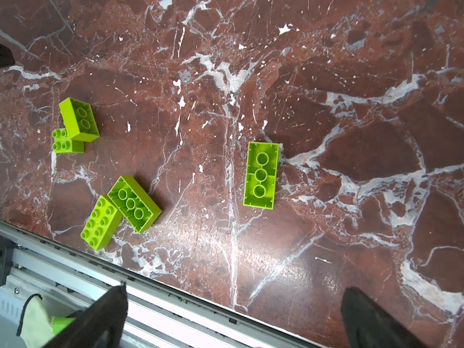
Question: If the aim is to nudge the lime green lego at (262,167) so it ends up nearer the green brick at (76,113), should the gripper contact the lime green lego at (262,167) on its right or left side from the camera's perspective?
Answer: right

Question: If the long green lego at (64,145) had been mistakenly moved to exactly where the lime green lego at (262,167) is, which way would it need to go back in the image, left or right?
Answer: left

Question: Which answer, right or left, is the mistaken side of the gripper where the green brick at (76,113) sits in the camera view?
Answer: right

